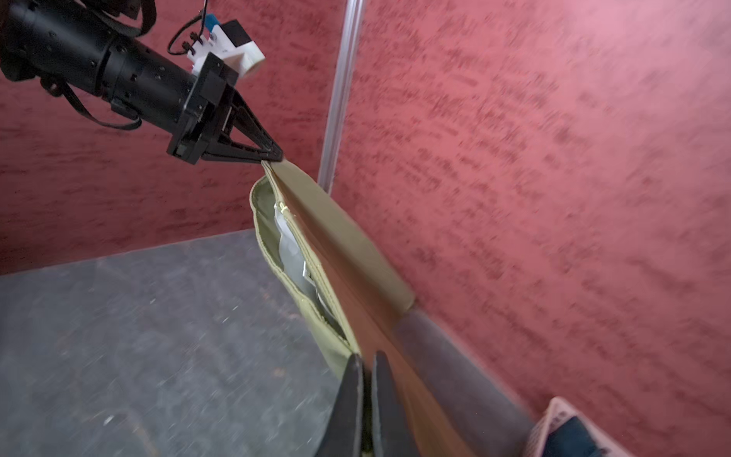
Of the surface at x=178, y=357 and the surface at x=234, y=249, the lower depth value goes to the surface at x=178, y=357.
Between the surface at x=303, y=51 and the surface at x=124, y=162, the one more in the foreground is the surface at x=124, y=162.
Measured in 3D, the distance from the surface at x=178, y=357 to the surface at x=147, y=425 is 9.2 centimetres.
